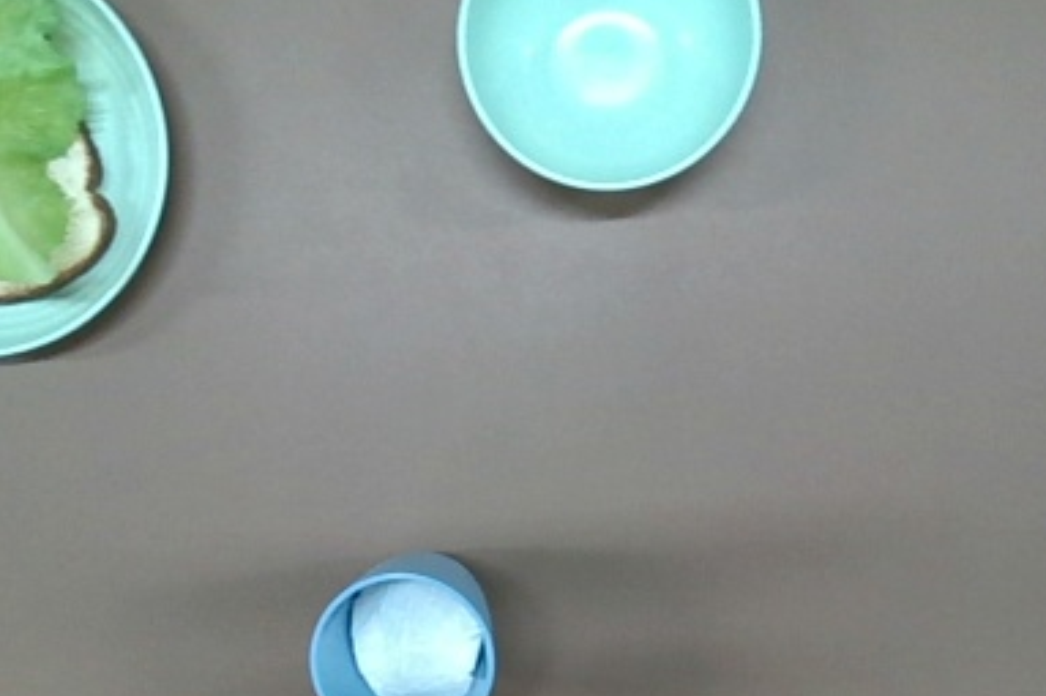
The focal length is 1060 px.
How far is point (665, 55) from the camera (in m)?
0.510
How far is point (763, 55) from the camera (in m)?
0.521
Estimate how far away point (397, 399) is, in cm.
54.3
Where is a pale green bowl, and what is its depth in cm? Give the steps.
Location: (607, 12)
Endpoints: (460, 35), (760, 35)
Span in pixels = 760 - 460 = 300 px
Real span ~ 13.5 cm
Depth = focal length * real span / span in pixels = 1060 * 13.5 / 300 = 47.7 cm
